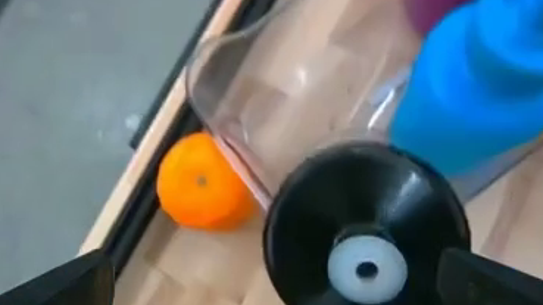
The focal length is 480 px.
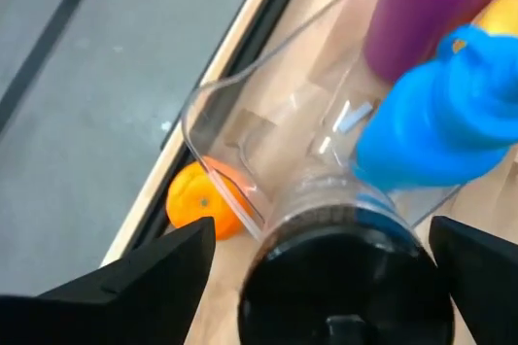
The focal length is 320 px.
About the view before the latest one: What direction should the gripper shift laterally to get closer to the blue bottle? Right
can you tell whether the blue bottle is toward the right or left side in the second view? Right
